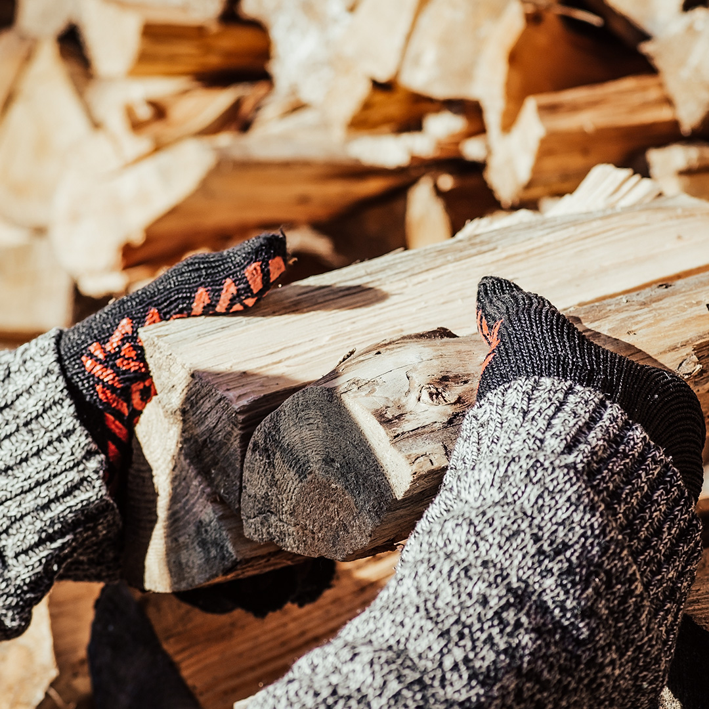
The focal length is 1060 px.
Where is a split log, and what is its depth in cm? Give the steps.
Position in the image: (269, 195)
Opposite edges: (148, 228), (423, 168)
Size in the image = √((423 − 148)² + (228 − 168)²) = 281 px
True size ≈ 24.0 cm
Depth = focal length × true size / size in the image = 1060 × 24.0 / 281 = 90.5 cm
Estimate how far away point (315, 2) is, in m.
0.951
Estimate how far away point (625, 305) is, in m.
0.469
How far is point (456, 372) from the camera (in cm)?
41.7
